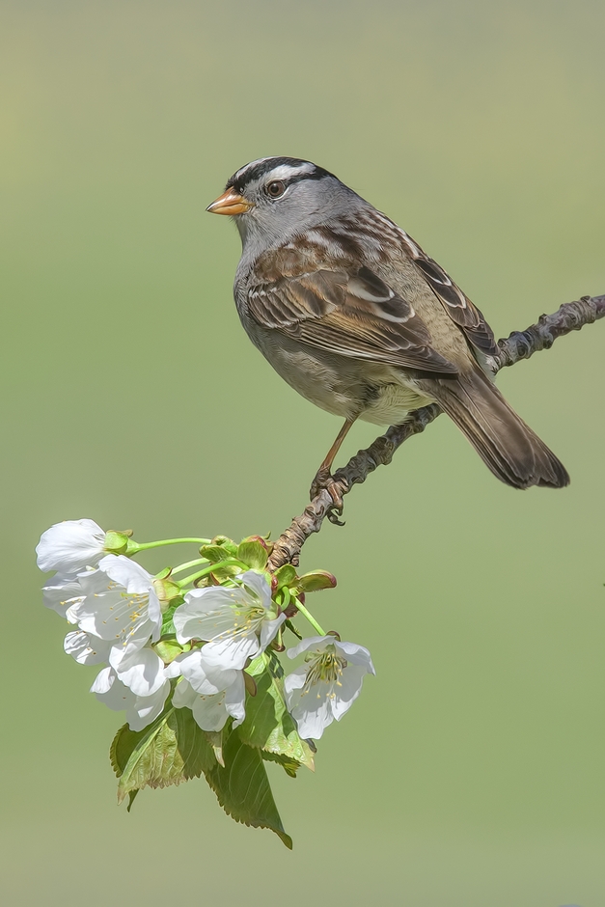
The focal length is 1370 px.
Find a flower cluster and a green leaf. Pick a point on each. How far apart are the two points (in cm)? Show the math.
Flower cluster: pixel (201, 661), depth ≈ 44.2 cm
Green leaf: pixel (246, 788), depth ≈ 45.2 cm
Gap in the image plane ≈ 4.6 cm
Depth gap = 45.2 - 44.2 = 1.0 cm
Straight-line distance = sqrt(gap in the image plane^2 + depth gap^2) = sqrt(4.6^2 + 1.0^2) = 4.7 cm
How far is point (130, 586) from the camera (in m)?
0.447
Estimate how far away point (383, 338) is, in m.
0.645
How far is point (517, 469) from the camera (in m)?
0.582
